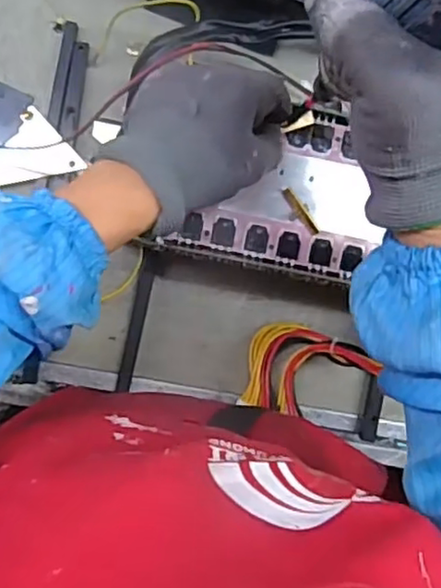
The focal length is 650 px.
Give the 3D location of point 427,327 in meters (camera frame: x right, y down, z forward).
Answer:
(0.088, 0.014, 0.281)

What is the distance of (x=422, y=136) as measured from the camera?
246 mm

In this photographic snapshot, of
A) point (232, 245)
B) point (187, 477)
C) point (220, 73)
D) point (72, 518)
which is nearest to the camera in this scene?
point (72, 518)

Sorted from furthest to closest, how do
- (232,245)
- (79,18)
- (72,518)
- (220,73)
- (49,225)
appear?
(79,18) → (232,245) → (220,73) → (49,225) → (72,518)

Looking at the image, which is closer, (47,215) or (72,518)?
(72,518)

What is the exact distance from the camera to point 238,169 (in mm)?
376

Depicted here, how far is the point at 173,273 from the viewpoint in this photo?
56.4 cm

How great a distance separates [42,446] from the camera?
29.3 cm

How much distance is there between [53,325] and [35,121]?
272mm

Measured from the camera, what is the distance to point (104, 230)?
0.347m

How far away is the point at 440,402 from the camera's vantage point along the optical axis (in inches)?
11.65

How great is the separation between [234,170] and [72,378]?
27.1 centimetres

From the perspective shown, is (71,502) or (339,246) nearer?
(71,502)

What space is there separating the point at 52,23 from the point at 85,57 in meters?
0.041

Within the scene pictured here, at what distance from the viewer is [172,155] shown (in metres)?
0.355

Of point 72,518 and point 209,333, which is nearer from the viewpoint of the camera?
point 72,518

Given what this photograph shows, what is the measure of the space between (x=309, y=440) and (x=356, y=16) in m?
0.312

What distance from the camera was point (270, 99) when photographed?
383mm

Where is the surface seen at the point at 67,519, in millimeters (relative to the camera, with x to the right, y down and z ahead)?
(-53, 77, 233)

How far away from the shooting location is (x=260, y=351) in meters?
0.555

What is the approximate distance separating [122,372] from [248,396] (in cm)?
10.8

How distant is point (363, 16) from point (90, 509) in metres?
0.201

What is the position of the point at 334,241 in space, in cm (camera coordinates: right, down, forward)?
(8.0, -3.7, 45.9)
